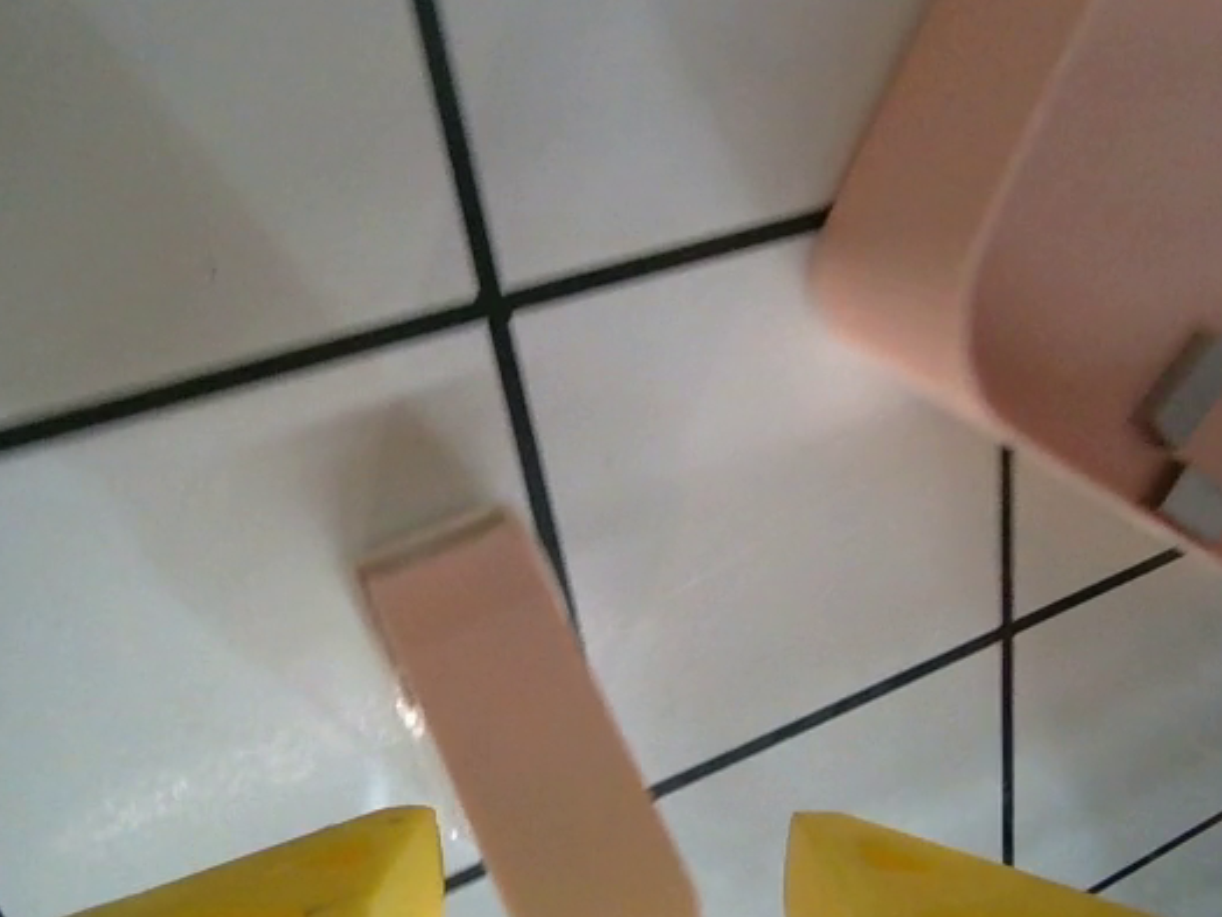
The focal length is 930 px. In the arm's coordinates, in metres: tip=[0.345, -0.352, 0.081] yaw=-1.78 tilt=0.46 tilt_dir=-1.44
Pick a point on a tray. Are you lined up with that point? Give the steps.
Tray: at (954, 232)
Spot straight below the gripper: (519, 724)
Offset right in the image: about 0.061 m
Offset up in the image: about 0.059 m
Image right, in the arm's axes = (cos(yaw), sin(yaw)) = (cos(-1.78), sin(-1.78)) = (-0.208, -0.978)
Image up, in the arm's axes = (-sin(yaw), cos(yaw)) = (0.978, -0.208)
Move = offset right * image right + offset up * image up = 0.061 * (-0.208, -0.978) + 0.059 * (0.978, -0.208) = (0.045, -0.072) m
Target = tip + move = (0.345, -0.352) + (0.045, -0.072) = (0.390, -0.424) m
Length of the move = sqrt(0.045^2 + (-0.072)^2) = 0.085 m
Lined up (within 0.02 m)? 0.085 >= 0.02, so no
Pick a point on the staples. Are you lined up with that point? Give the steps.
Staples: at (1195, 388)
Spot straight below the gripper: (519, 724)
Offset right in the image: about 0.166 m
Offset up in the image: about 0.026 m
Image right, in the arm's axes = (cos(yaw), sin(yaw)) = (cos(-1.78), sin(-1.78)) = (-0.208, -0.978)
Image up, in the arm's axes = (-sin(yaw), cos(yaw)) = (0.978, -0.208)
Move = offset right * image right + offset up * image up = 0.166 * (-0.208, -0.978) + 0.026 * (0.978, -0.208) = (-0.009, -0.168) m
Target = tip + move = (0.345, -0.352) + (-0.009, -0.168) = (0.336, -0.520) m
Length of the move = sqrt((-0.009)^2 + (-0.168)^2) = 0.168 m
Lined up (within 0.02 m)? 0.168 >= 0.02, so no
